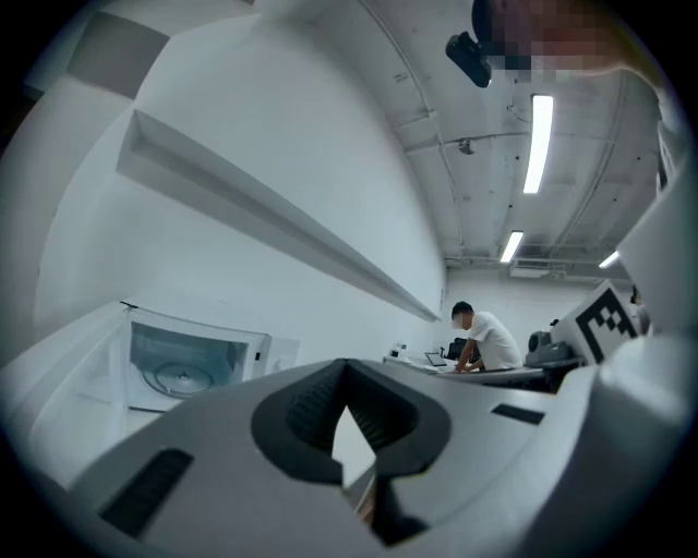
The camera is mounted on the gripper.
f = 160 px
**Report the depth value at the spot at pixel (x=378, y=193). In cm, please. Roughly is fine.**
Around 110 cm.

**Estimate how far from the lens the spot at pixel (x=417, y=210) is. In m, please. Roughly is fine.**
1.84 m from the camera.

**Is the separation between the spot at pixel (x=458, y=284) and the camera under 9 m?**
Yes.

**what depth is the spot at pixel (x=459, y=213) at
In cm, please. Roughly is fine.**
232 cm or so.

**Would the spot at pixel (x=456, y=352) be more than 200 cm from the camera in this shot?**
Yes.

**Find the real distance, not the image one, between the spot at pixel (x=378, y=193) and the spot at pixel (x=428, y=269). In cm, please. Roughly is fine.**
Roughly 158 cm.

